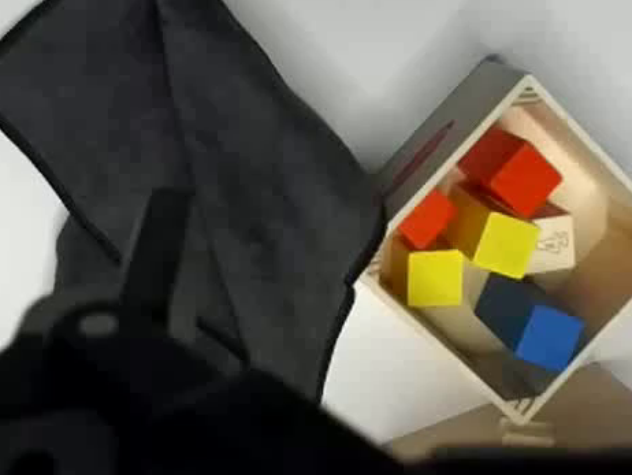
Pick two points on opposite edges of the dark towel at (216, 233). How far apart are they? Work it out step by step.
Actual size: about 24.5 cm
Edge pixels: (32, 11), (326, 366)
Apparent size = sqrt((326 - 32)^2 + (366 - 11)^2) = 461 px
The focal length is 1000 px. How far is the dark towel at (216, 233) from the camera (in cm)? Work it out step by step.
Depth = focal length * actual size / apparent size = 1000 * 24.5 / 461 = 53.1 cm
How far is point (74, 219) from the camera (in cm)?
52.4
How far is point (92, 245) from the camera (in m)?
0.519
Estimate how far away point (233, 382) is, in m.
0.097
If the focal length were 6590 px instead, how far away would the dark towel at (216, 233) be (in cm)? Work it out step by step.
Depth = focal length * actual size / apparent size = 6590 * 24.5 / 461 = 350.2 cm
